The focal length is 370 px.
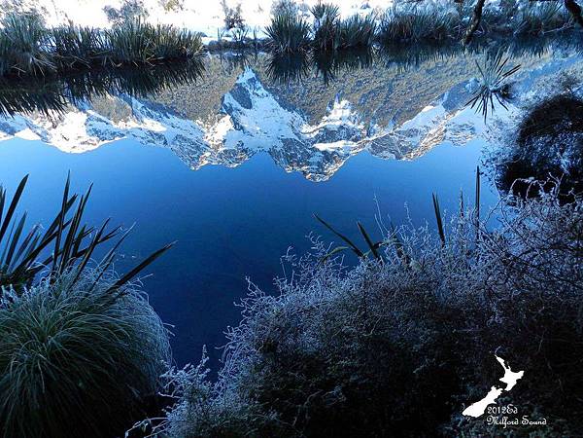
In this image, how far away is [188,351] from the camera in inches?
108

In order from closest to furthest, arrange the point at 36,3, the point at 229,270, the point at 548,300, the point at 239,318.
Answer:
the point at 548,300 < the point at 239,318 < the point at 229,270 < the point at 36,3

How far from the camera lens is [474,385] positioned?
5.99 feet

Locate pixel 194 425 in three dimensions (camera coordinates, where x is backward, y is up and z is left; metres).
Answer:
(-1.70, -0.94, 0.44)

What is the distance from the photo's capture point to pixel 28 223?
4.17 meters

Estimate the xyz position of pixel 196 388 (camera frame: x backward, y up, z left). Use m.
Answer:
(-1.70, -0.77, 0.43)

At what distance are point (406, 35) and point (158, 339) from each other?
44.4 feet

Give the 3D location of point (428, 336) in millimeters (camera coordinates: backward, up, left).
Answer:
(-2027, -633, -744)

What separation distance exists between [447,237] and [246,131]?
14.7 ft

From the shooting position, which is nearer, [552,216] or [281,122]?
[552,216]

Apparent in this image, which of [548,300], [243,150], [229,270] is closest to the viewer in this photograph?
[548,300]

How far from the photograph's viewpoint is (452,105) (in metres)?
6.92

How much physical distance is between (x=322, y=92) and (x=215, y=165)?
3.70 meters

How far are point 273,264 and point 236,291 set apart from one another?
1.52ft

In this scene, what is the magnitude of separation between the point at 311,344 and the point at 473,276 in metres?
0.97

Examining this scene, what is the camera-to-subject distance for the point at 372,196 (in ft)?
15.0

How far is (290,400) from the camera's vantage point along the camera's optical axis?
6.60 ft

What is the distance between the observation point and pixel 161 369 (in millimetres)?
2314

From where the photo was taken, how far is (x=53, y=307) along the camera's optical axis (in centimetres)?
206

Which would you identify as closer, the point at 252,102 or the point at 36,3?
the point at 252,102

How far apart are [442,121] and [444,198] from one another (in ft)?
8.65

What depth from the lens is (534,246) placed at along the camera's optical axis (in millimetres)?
1838
